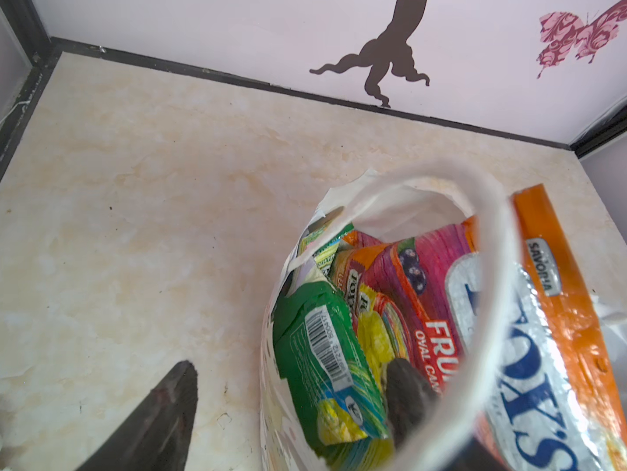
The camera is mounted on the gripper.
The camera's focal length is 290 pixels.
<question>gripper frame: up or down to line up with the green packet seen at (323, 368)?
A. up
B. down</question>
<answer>B.</answer>
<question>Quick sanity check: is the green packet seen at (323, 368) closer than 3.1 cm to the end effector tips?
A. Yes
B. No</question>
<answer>B.</answer>
